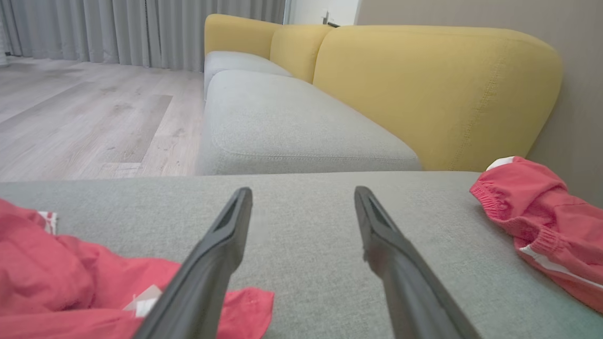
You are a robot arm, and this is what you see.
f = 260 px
> farther from camera: the yellow backrest at (428, 89) or the point at (404, 22)?
point at (404, 22)
> From the point at (573, 208), how far is the point at (131, 92) in metres? Number only.
2.40
> What's nearer the camera in this picture, the point at (329, 317) or the point at (194, 156)?
point at (329, 317)
> Need depth of the point at (573, 208) from the camera. I need it in metres. Number only.
0.27
> nearer the camera? the point at (143, 37) or the point at (340, 89)
point at (340, 89)
> depth of the point at (131, 92)
I need it in metres. Number only.
1.95
> Measure the point at (194, 156) to the yellow backrest at (428, 89), straight line. I need it in metres. Number only.
0.97
